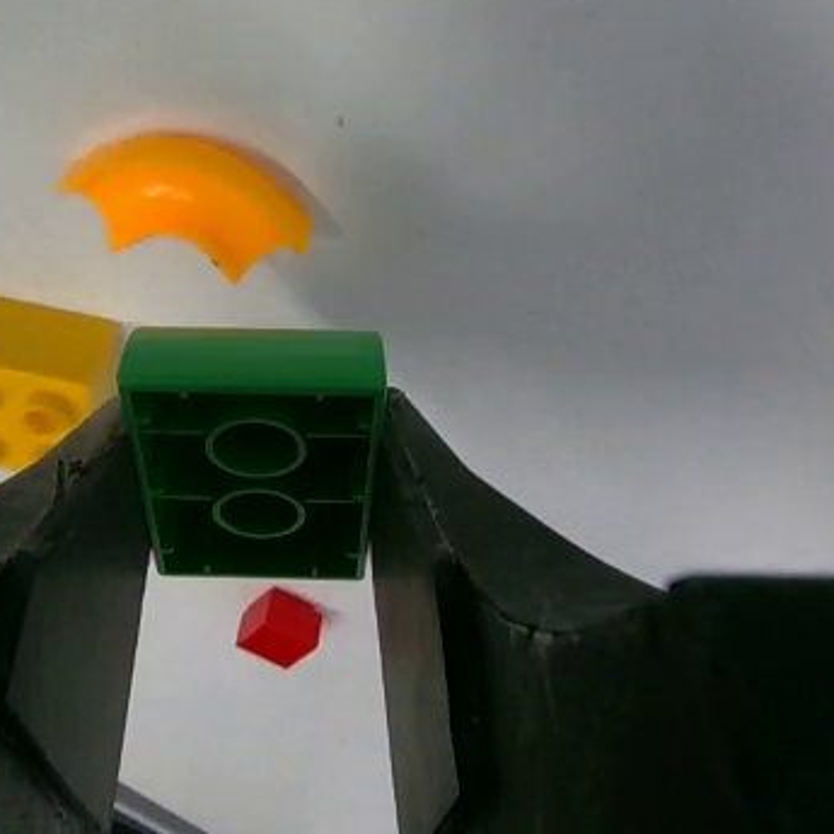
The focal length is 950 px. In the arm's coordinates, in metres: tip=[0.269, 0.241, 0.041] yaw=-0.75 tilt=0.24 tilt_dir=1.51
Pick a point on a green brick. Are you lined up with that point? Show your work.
Green brick: at (252, 482)
Going straight down, the gripper lands at: (261, 405)
Offset right in the image ≈ 0.003 m
Offset up in the image ≈ 0.004 m
Image right, in the arm's axes = (cos(yaw), sin(yaw)) = (cos(-0.75), sin(-0.75)) = (0.732, -0.682)
Image up, in the arm's axes = (-sin(yaw), cos(yaw)) = (0.682, 0.732)
Move = offset right × image right + offset up × image up = 0.003 × (0.732, -0.682) + 0.004 × (0.682, 0.732) = (0.005, 0.001) m
Target = tip + move = (0.269, 0.241) + (0.005, 0.001) = (0.274, 0.242) m
Length of the move = √(0.005² + 0.001²) = 0.005 m
Lined up (within 0.02 m)? 0.005 < 0.02, so yes
